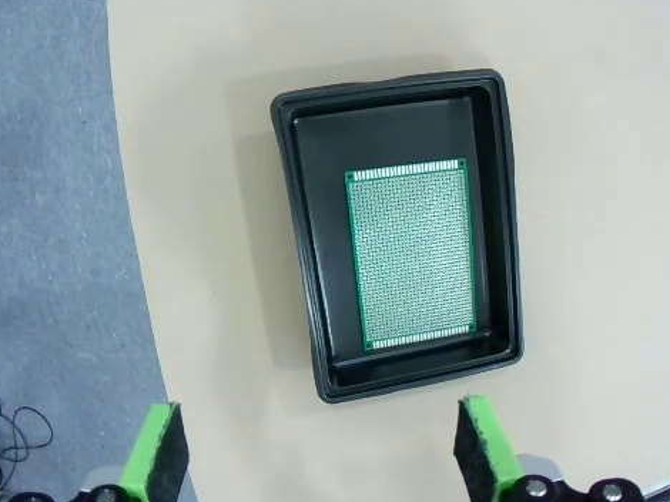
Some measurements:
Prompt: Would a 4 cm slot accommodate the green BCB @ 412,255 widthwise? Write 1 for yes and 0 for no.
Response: 0

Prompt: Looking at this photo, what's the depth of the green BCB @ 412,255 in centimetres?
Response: 32.7 cm

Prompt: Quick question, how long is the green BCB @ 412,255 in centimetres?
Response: 11.7 cm

